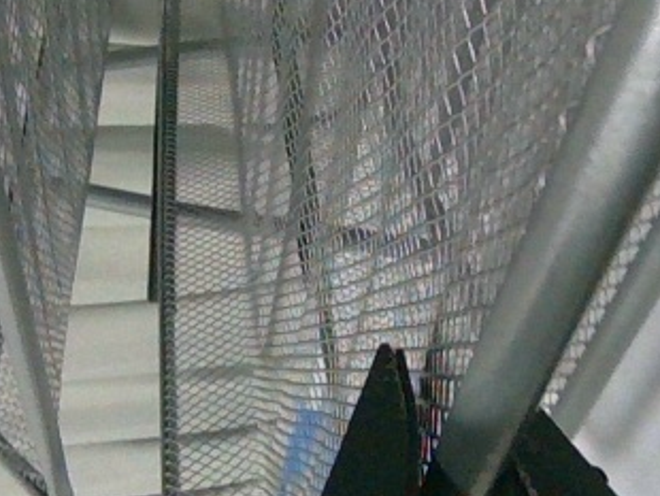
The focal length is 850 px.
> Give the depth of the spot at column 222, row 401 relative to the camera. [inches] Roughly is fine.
11 inches
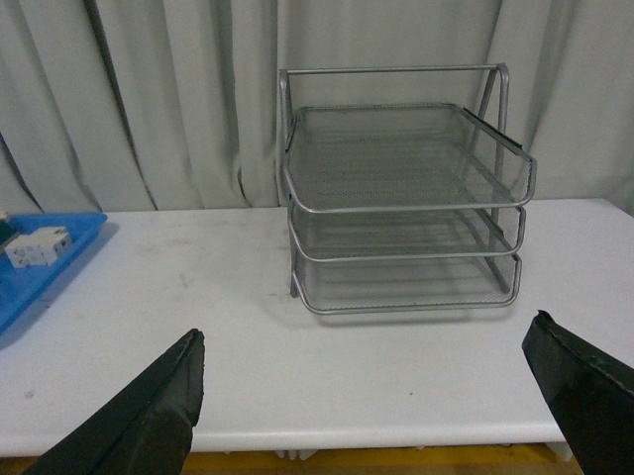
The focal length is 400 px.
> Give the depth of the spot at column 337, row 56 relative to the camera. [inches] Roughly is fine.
25 inches
